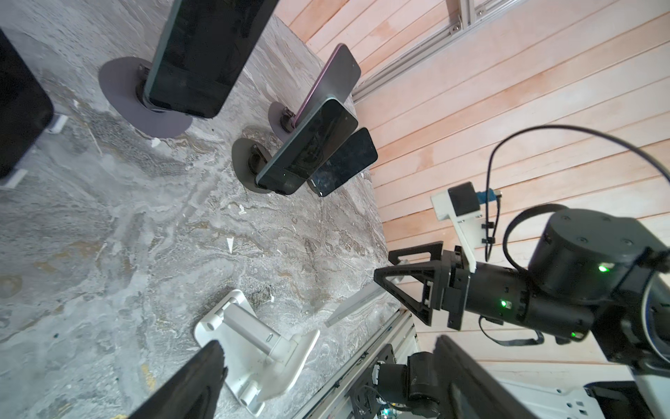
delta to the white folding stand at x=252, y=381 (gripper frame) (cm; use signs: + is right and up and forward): [-8, -19, 10]
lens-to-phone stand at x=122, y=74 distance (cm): 24
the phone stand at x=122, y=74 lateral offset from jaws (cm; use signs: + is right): -21
